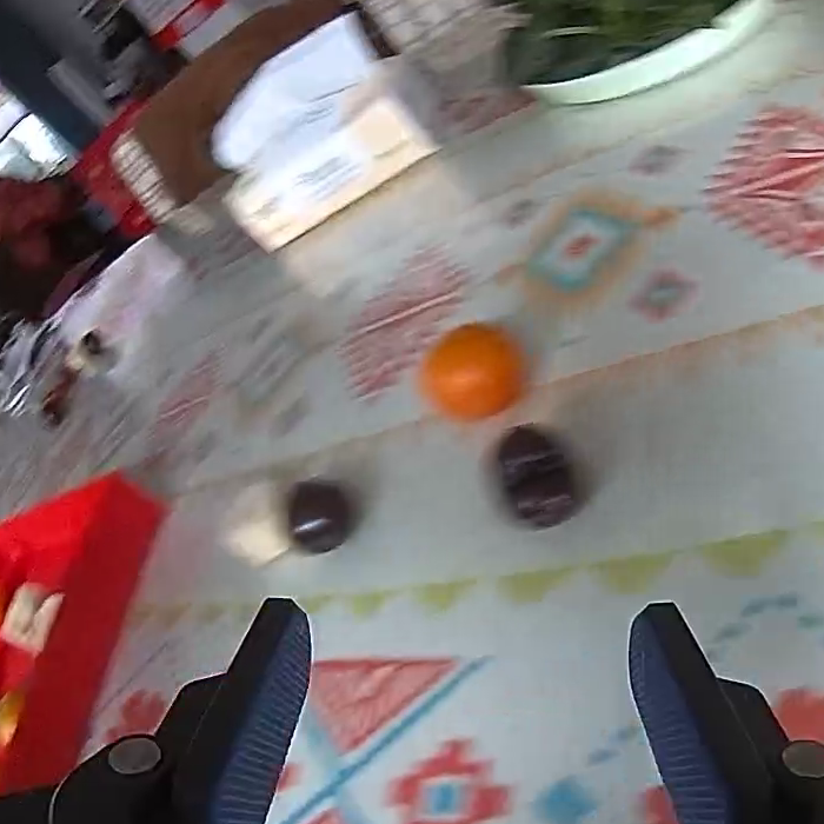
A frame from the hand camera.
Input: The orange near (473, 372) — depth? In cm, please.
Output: approximately 23.2cm
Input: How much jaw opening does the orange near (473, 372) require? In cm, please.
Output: approximately 3.6cm
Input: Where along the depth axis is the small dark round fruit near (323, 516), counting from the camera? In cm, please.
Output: approximately 24.2cm
